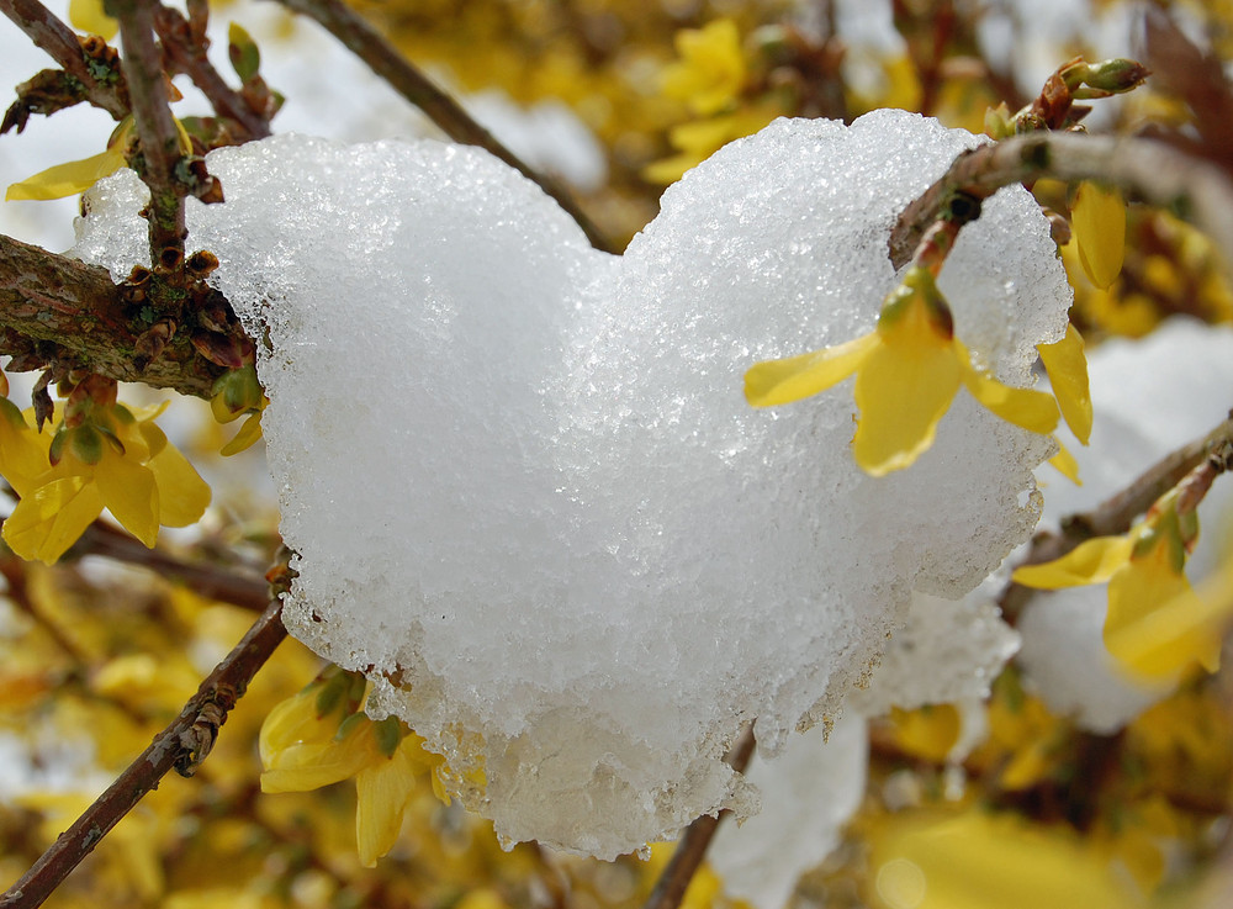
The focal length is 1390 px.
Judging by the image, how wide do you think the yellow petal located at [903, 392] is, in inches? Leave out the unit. 0.4
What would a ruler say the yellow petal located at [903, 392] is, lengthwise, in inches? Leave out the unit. 0.6
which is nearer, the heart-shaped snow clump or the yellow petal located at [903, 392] yellow petal
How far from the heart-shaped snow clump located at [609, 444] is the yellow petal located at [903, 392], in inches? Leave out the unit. 1.4
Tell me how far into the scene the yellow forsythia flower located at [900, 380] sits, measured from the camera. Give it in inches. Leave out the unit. 5.0
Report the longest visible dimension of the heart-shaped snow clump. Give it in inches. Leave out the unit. 4.2
